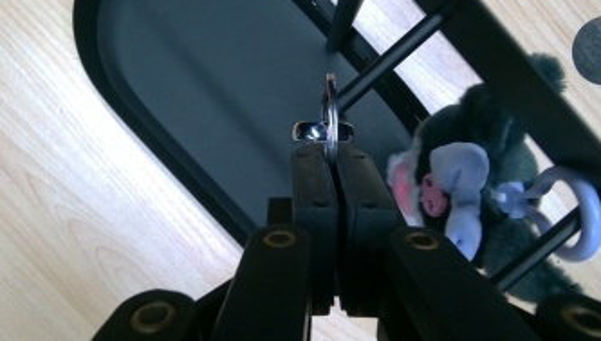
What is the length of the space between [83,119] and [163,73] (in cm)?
6.9

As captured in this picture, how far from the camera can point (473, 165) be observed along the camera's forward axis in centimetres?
14.9

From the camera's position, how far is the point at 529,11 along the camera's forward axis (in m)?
0.284

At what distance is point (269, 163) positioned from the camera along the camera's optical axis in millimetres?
290

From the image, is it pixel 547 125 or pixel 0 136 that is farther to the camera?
pixel 0 136

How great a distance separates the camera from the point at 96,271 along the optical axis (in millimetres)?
296

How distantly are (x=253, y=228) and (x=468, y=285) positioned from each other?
0.795 feet

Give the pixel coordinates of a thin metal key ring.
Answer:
(329, 114)

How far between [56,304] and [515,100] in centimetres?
33.3

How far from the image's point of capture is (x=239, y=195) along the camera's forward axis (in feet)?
0.957

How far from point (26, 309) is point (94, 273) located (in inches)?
2.41

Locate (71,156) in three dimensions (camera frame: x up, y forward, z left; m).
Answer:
(0.011, 0.289, 0.171)

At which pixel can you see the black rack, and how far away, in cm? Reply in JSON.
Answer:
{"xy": [499, 56], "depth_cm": 10.4}

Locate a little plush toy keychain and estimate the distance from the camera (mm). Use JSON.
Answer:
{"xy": [464, 192], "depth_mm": 154}

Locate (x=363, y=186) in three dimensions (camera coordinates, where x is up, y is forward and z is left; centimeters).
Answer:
(-0.3, 8.5, -1.4)

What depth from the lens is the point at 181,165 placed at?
28.9cm

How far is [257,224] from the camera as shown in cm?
29.4

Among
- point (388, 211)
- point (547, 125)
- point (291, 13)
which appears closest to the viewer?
point (388, 211)

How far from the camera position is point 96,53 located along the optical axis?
0.282 metres

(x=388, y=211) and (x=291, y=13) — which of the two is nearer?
(x=388, y=211)
